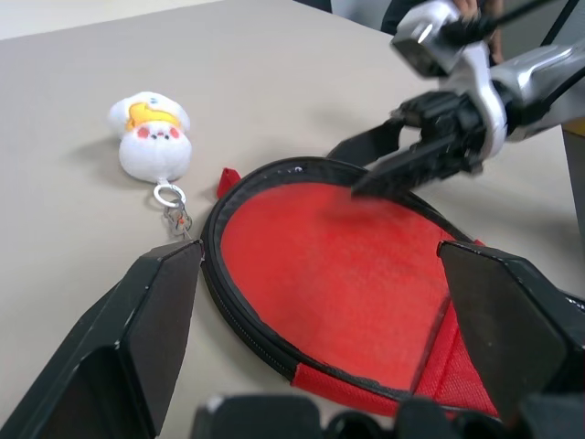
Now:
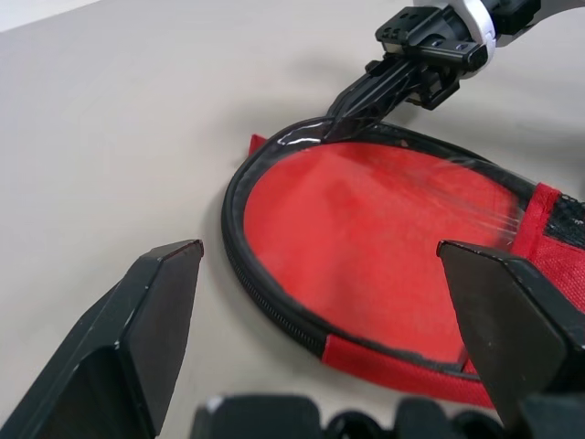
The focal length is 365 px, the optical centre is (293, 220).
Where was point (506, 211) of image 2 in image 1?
hidden
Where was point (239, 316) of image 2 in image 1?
[219, 338]
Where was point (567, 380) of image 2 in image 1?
on the gripper
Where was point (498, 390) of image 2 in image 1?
on the gripper
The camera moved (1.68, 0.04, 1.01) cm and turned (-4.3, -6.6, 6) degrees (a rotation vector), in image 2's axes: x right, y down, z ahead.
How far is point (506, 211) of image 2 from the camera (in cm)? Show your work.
In image 1: hidden, so can't triangulate
Estimated depth ~ 22.4 cm
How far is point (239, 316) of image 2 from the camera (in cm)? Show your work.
In image 1: (219, 338)
Lens distortion: small
Corrected for the turn = (219, 338) rotated by (4.3, 6.6, -6) degrees = (274, 312)
Disparity in x = 274 - 239 = 35 px
Pixels from centre = 274 - 293 = -19 px
Depth = (focal length * move right - pixels from centre * move ahead) / disparity = (365 * 1.68 - (-19) * 1.01) / 35 = (613.2 - (-19.19)) / 35 = 632.39 / 35 = 18.1 cm
